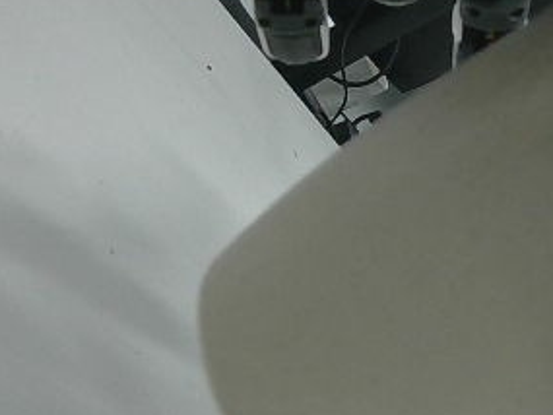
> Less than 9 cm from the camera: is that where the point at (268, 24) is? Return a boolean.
False
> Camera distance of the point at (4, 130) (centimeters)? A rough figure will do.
About 33 cm
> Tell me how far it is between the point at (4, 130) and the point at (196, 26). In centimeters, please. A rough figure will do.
About 26 cm
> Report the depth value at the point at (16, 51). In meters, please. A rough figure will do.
About 0.36 m
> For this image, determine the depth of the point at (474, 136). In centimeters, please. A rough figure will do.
About 11 cm
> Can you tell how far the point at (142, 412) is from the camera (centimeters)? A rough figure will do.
About 33 cm
